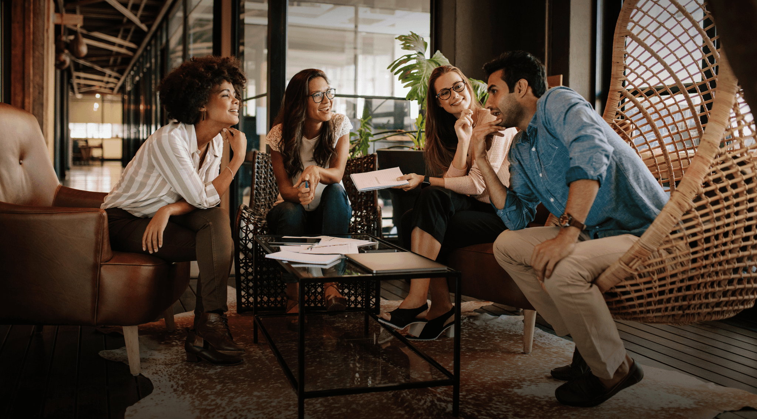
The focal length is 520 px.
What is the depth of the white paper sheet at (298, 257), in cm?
149.9
